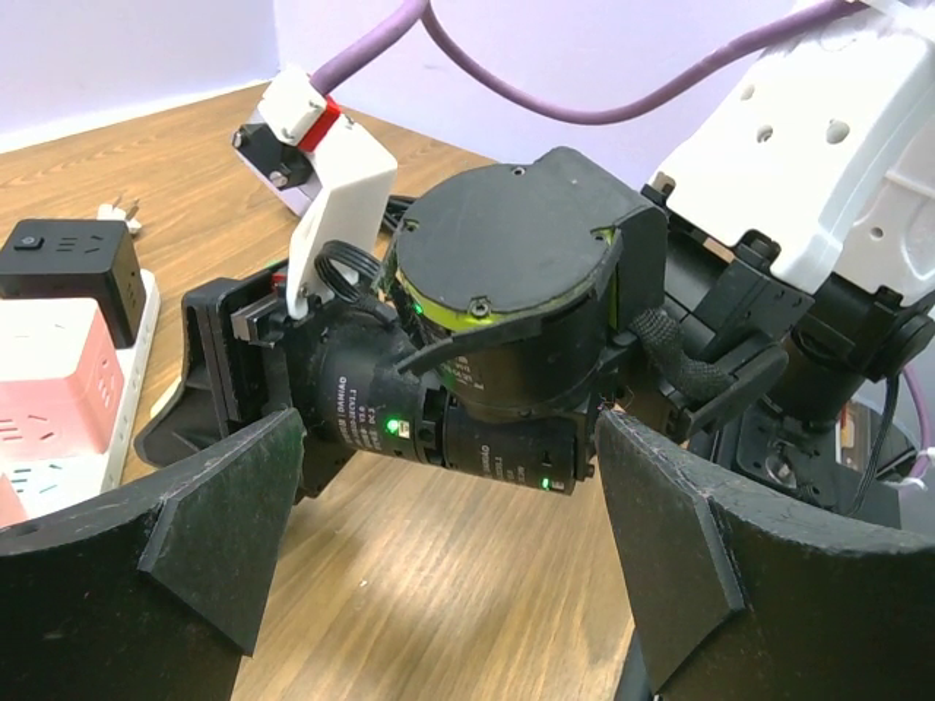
If the white power strip swapped spots with whatever lies at the centre of the frame, would the white power strip head left or right?
A. left
B. right
B

Where would the white power strip land, bottom or top, once the image is given a quarter-turn clockwise?
A. bottom
B. top
B

